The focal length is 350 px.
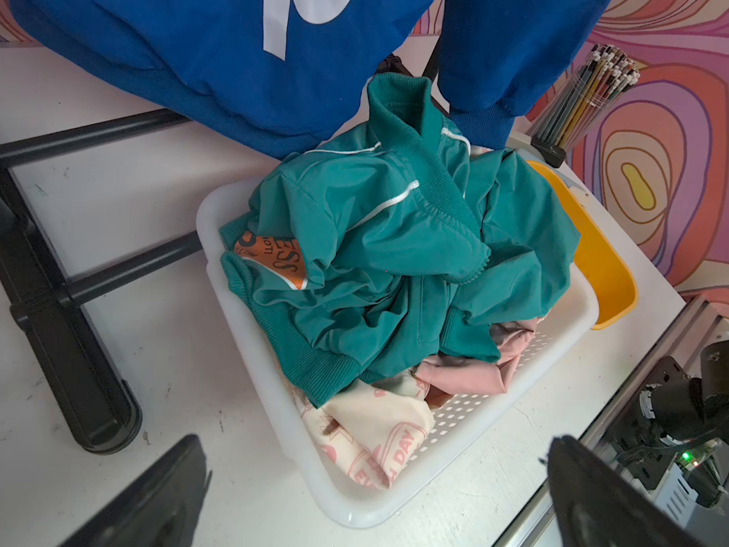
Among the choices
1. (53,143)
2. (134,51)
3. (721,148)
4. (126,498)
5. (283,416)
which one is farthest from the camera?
(721,148)

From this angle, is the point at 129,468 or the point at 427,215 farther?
the point at 129,468

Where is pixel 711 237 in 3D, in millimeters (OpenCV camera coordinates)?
(600, -59, 586)

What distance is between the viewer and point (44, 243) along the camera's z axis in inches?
12.17

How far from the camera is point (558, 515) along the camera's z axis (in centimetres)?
9.2

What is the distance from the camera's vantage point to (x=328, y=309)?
11.23 inches

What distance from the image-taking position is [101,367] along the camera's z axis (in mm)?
282

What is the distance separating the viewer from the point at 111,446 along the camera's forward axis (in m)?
0.28

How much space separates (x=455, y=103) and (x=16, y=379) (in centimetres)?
43.5

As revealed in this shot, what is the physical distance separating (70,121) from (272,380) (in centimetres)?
38.9

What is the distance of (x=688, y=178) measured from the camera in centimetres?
58.0

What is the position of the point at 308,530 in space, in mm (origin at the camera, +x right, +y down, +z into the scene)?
(-46, 199, 300)

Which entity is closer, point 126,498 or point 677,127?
point 126,498

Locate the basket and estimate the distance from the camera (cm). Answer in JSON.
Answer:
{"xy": [357, 512], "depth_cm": 22.0}

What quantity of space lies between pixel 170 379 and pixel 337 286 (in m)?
0.17

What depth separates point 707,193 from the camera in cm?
56.7

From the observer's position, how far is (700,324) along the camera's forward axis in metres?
0.59

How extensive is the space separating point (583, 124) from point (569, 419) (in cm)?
44.0
